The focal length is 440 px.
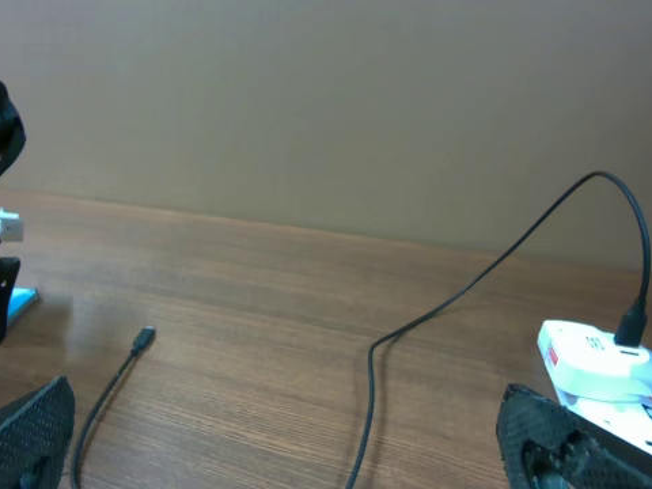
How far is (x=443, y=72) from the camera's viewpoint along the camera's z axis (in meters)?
0.538

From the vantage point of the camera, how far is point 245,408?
335 mm

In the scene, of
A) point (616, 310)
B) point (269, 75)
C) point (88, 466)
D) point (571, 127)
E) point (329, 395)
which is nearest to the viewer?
point (88, 466)

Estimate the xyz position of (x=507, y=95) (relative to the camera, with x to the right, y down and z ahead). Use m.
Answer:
(0.211, -0.174, 0.534)

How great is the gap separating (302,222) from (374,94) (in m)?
0.207

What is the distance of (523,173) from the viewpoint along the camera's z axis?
56.8cm

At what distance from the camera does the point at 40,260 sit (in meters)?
0.523

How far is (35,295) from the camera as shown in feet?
1.453

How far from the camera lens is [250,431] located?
31.5 centimetres

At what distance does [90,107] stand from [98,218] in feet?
0.567

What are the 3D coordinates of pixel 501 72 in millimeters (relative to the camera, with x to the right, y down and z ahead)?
(202, -198, 525)

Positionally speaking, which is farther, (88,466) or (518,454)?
(88,466)

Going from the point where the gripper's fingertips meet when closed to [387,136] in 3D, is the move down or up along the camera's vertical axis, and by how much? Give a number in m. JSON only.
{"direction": "up", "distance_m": 0.175}

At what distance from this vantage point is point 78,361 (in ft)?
1.194

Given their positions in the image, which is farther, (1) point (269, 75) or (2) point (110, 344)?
(1) point (269, 75)

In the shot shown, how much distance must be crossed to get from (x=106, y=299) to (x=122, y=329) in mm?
64

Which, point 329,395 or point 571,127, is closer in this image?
point 329,395

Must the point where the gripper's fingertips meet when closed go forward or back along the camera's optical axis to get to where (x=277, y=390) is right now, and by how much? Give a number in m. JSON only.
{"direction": "forward", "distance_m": 0.259}

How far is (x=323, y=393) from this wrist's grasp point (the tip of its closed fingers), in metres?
0.274

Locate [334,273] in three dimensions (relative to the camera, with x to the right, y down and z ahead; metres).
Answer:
(0.010, 0.035, 0.535)

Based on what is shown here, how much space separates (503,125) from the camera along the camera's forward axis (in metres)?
0.549

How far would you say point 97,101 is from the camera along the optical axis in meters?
0.648

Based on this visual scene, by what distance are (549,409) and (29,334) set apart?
448 mm

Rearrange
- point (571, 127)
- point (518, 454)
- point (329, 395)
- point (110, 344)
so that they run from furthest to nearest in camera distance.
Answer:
1. point (571, 127)
2. point (110, 344)
3. point (329, 395)
4. point (518, 454)

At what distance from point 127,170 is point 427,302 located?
509mm

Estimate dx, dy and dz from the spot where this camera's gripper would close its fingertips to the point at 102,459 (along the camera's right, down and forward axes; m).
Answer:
(-0.141, 0.110, 0.188)

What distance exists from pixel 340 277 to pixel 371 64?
266 mm
